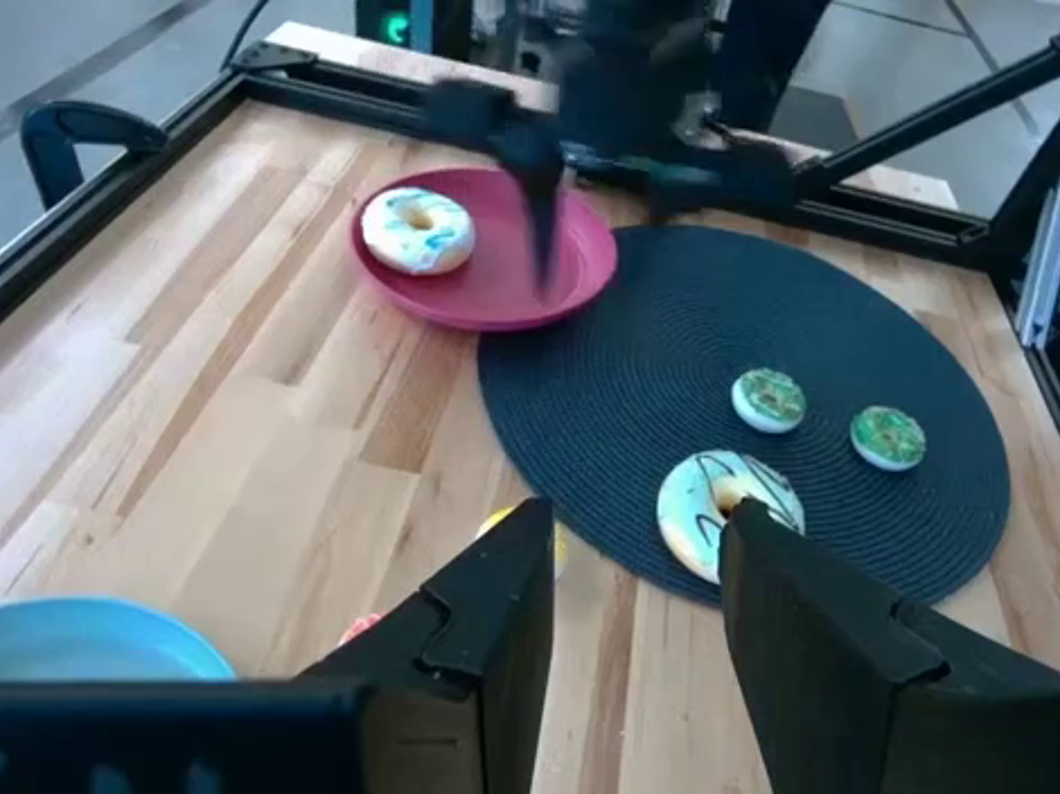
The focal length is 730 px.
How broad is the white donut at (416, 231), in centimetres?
about 8 centimetres

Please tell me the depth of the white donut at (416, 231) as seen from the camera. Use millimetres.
about 527 millimetres

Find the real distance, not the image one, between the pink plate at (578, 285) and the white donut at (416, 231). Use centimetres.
about 13 centimetres

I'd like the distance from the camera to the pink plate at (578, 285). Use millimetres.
about 559 millimetres

